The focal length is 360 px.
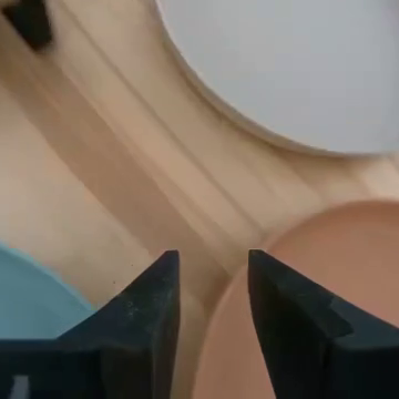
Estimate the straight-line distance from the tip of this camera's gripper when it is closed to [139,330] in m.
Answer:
0.05

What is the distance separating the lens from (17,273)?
142mm

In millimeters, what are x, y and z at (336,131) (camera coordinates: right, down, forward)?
(77, -38, 206)

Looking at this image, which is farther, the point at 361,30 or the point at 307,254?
the point at 361,30

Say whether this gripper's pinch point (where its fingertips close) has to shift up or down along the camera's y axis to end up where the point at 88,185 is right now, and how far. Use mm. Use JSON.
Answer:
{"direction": "up", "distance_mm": 25}

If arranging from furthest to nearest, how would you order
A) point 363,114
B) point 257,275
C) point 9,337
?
point 363,114, point 9,337, point 257,275

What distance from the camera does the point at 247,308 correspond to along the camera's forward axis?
0.559 feet

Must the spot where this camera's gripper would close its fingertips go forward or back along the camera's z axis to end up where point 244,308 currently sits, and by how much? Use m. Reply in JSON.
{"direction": "forward", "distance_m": 0.060}

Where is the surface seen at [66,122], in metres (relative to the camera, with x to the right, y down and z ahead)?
(-0.062, -0.036, 0.165)

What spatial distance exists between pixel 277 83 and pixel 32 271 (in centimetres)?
15.7

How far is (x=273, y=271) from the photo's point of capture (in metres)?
0.09

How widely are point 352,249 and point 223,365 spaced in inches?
3.53

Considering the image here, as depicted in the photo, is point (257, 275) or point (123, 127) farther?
point (123, 127)

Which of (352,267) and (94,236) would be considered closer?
(94,236)

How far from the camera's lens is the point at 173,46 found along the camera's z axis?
18.3 cm

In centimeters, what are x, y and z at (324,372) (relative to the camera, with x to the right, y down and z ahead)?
(2.1, 3.0, 6.2)

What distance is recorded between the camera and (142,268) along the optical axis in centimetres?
15.6

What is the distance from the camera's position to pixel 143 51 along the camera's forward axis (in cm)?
18.6

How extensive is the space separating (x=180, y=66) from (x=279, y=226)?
3.85 inches

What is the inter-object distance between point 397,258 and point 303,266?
56mm

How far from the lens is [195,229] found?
0.17 meters

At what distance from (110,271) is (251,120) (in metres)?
0.10

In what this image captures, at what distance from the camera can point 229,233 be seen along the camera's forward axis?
0.18 m

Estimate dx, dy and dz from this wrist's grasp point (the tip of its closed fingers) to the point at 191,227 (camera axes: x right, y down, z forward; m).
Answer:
(-0.010, -0.006, 0.062)

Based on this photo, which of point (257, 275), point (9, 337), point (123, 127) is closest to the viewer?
point (257, 275)

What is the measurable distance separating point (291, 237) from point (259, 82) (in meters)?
0.09

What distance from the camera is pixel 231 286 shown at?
0.17 m
